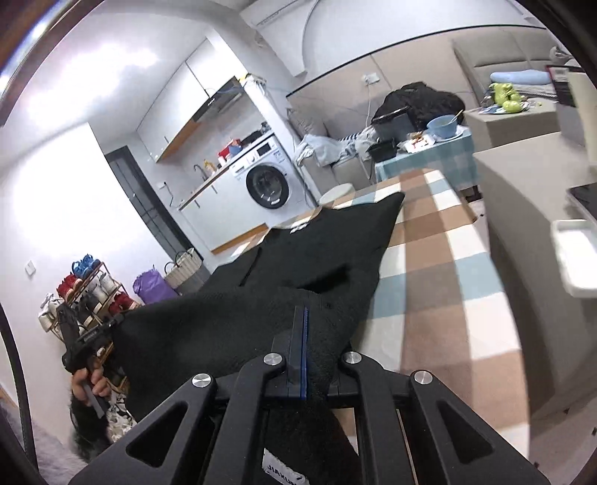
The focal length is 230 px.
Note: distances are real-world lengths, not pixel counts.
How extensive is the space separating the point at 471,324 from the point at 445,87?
9.754 feet

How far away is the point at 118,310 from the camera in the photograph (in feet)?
4.16

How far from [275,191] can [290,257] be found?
2071mm

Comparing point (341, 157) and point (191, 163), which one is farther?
point (191, 163)

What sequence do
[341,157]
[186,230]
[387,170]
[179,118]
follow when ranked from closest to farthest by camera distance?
[387,170] < [341,157] < [179,118] < [186,230]

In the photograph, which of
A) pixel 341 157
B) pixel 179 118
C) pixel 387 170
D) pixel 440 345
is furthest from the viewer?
pixel 179 118

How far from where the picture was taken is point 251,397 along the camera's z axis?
2.39 inches

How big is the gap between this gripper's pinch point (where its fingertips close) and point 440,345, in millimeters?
135

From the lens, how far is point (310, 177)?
6.535 ft

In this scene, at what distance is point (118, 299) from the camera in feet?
4.25

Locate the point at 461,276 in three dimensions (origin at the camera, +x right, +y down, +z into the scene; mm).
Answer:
(174, 21, 215)

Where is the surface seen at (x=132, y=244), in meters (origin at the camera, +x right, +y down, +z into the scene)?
(-1.679, -0.128, 1.724)

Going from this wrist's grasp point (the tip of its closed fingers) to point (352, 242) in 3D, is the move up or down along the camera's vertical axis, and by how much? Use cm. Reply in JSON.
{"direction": "up", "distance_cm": 6.4}

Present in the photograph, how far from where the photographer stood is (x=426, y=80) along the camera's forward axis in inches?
69.94

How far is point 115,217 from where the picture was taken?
1595 mm

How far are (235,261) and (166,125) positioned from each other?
3.15 metres

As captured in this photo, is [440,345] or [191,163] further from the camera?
[191,163]

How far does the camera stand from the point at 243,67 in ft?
5.39

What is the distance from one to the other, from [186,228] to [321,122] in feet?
8.38

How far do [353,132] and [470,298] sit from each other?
262.2cm

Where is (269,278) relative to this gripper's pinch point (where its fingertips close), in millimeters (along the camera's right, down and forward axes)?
(-81, 7, 343)

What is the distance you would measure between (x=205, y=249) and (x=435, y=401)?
378.1 centimetres

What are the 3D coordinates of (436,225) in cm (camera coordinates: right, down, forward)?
(20.0, -5.1, 31.2)

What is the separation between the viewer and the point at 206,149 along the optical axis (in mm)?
2999

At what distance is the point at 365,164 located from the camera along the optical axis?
172.1 cm

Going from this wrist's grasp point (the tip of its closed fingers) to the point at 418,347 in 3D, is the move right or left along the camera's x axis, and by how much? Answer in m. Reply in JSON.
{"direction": "right", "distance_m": 0.103}

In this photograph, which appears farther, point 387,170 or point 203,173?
point 203,173
